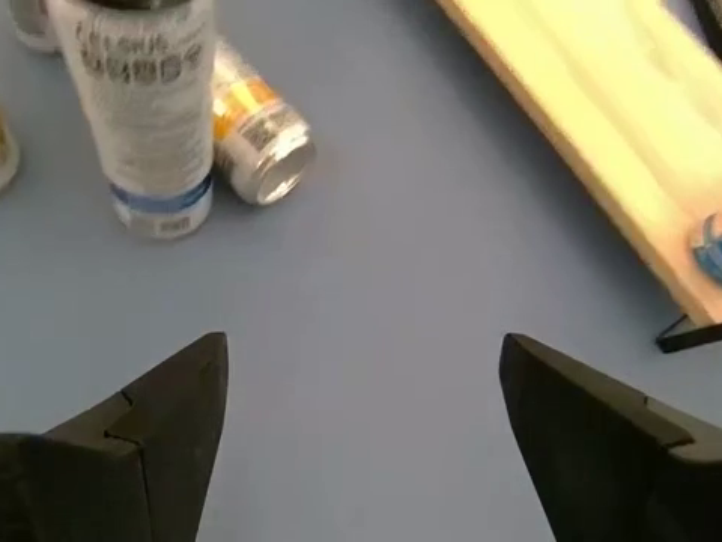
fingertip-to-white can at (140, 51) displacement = 7.3 cm left, 6.8 cm up, 8.1 cm forward.
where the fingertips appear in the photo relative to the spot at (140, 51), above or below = Below.
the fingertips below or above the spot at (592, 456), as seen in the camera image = Above.
